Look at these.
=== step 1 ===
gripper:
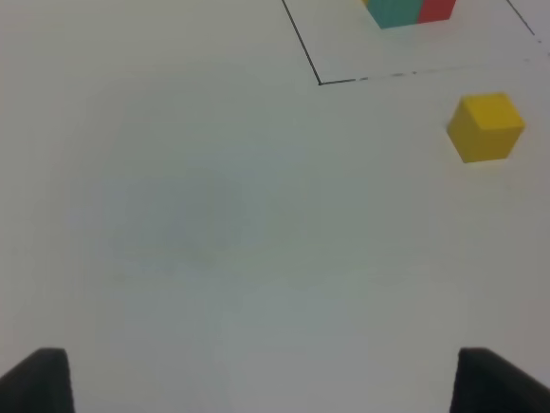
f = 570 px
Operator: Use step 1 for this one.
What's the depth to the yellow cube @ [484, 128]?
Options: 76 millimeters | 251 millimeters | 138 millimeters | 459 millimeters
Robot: 459 millimeters
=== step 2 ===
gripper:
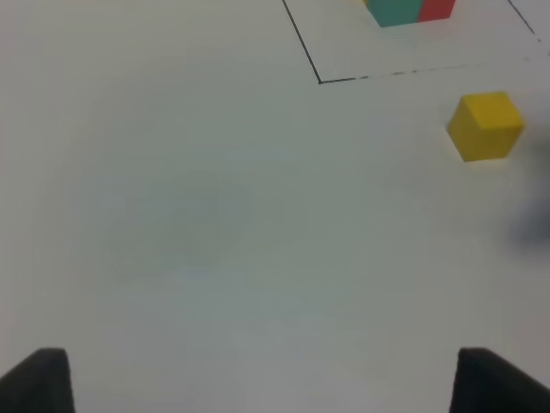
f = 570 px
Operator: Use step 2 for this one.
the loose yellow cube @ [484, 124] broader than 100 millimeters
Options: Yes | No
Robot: No
